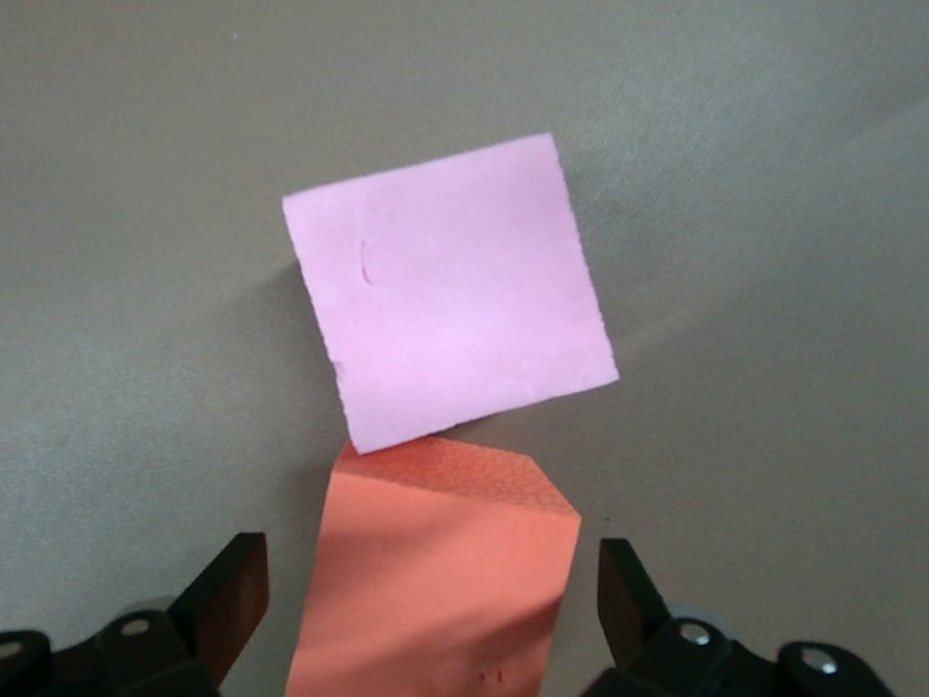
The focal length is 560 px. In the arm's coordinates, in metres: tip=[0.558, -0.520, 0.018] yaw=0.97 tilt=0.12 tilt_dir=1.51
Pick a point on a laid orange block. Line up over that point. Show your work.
Laid orange block: pixel (450, 536)
Spot straight below the gripper: (433, 567)
Gap right in the image ≈ 0.003 m
Gap up in the image ≈ 0.021 m
Image right, in the arm's axes = (cos(yaw), sin(yaw)) = (cos(0.97), sin(0.97)) = (0.565, 0.825)
Image up, in the arm's axes = (-sin(yaw), cos(yaw)) = (-0.825, 0.565)
Move = gap right · image right + gap up · image up = 0.003 · (0.565, 0.825) + 0.021 · (-0.825, 0.565) = (-0.016, 0.014) m
Target = tip + move = (0.558, -0.520) + (-0.016, 0.014) = (0.542, -0.506) m
Distance to move = √((-0.016)² + 0.014²) = 0.021 m
Already lined up (within 0.02 m)? 0.021 ≥ 0.02, so no
